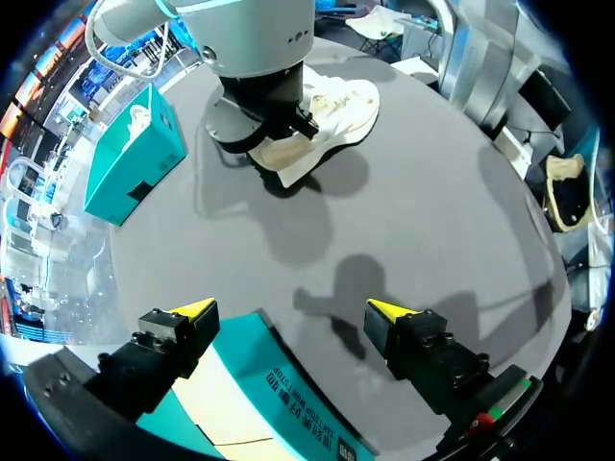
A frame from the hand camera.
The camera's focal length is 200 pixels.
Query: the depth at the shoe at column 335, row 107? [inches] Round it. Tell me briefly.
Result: 11 inches or so.
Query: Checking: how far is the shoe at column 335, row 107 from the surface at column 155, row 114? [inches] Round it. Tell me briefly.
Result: roughly 16 inches
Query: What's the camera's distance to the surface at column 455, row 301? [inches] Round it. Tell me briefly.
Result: The camera is 9 inches from the surface at column 455, row 301.
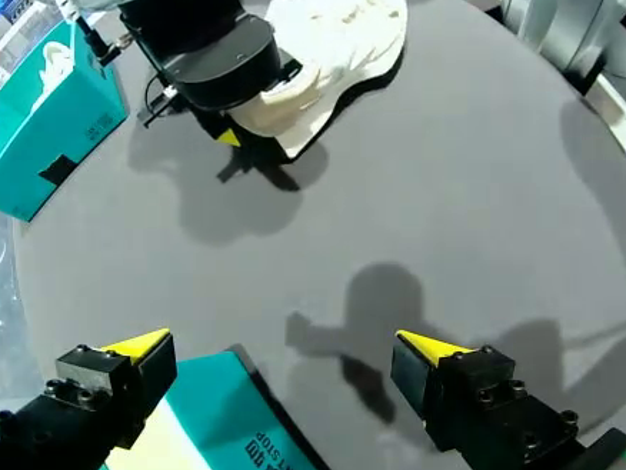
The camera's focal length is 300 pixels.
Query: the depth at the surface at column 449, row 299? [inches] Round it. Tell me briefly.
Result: 11 inches or so.
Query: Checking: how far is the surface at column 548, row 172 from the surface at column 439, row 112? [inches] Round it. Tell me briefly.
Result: roughly 6 inches
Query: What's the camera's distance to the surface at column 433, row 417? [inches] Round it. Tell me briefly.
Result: The camera is 3 inches from the surface at column 433, row 417.
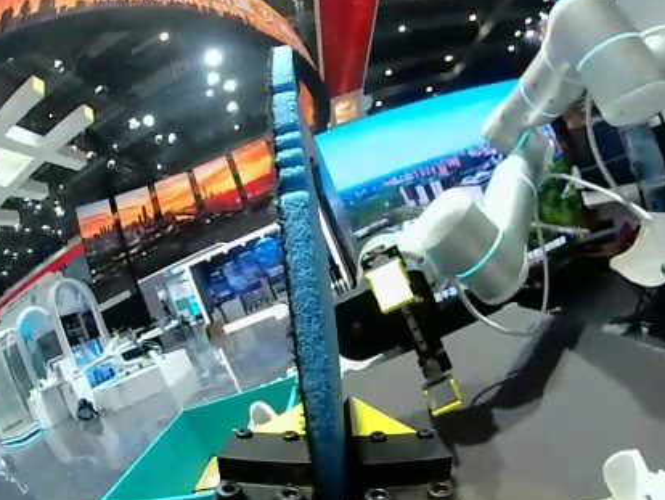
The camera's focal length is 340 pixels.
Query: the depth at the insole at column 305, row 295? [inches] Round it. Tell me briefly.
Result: 3 inches or so.
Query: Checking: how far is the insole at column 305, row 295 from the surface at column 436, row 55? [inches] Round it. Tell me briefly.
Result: roughly 301 inches
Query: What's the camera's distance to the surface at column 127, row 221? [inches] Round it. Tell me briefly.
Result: The camera is 244 inches from the surface at column 127, row 221.
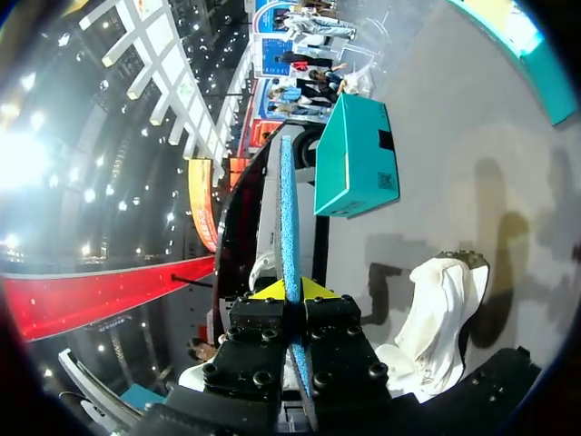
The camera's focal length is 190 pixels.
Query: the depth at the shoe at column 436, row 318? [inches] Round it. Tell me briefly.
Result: 6 inches or so.
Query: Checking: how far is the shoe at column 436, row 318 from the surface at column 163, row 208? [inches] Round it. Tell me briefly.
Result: roughly 288 inches
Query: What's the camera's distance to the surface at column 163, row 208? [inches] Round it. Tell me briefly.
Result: The camera is 224 inches from the surface at column 163, row 208.
